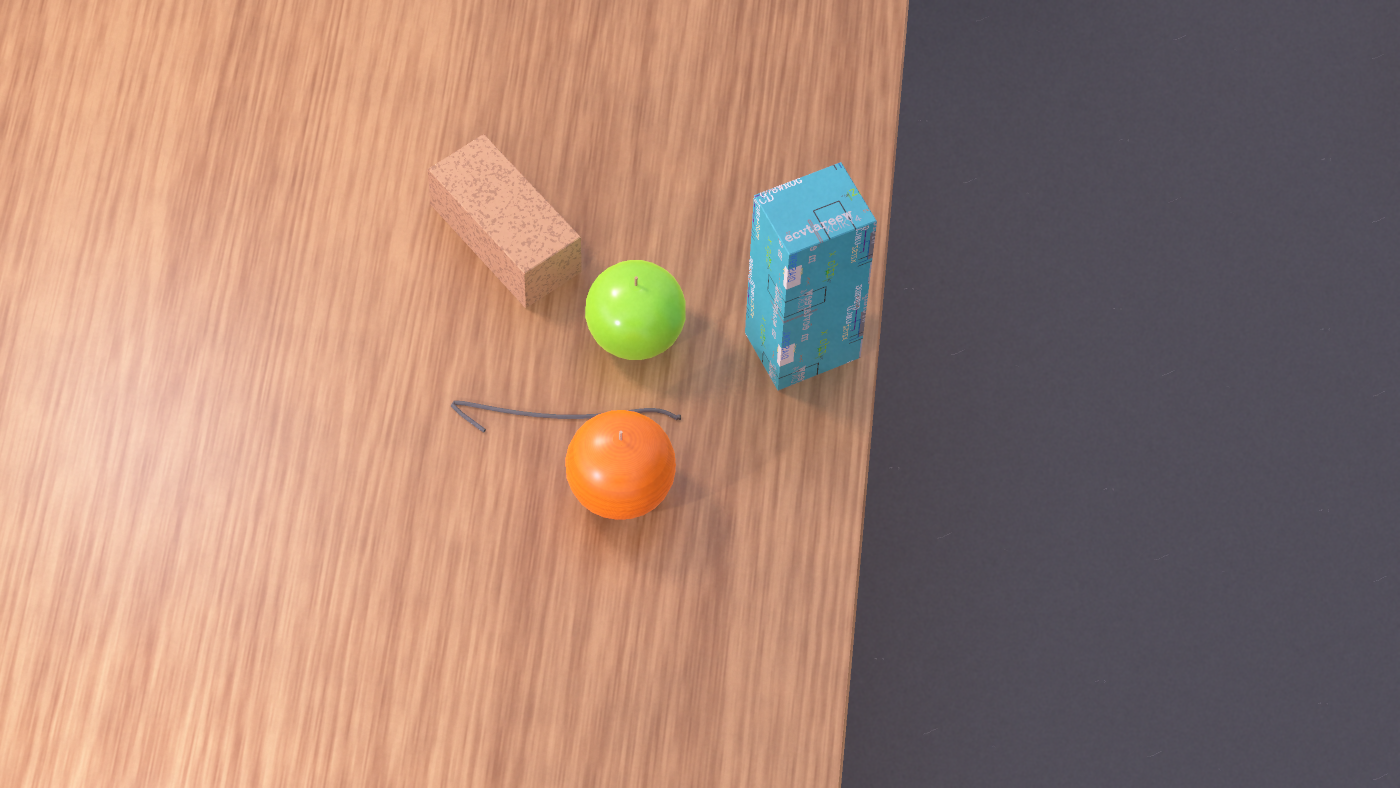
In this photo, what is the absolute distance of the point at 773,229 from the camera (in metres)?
2.544

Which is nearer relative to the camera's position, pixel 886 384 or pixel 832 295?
pixel 832 295

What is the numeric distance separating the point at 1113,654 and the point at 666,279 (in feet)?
2.850

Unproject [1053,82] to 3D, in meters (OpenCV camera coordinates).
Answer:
(0.381, -0.336, 3.700)

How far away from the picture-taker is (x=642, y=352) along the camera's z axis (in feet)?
8.756

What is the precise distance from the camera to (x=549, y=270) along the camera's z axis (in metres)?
2.710

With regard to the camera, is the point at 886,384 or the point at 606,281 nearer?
the point at 606,281

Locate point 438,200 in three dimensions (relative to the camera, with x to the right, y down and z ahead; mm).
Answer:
(-210, -156, 2757)

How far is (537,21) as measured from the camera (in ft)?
9.445

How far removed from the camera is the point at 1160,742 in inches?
129.69

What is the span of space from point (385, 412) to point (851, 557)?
38.2 cm

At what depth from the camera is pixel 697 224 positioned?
2.776 m

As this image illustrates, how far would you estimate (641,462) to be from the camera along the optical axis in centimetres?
257.6

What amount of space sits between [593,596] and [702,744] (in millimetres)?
148

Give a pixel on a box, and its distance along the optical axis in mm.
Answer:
(505, 220), 2711 mm

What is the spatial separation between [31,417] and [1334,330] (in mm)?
1469

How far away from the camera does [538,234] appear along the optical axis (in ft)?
8.875
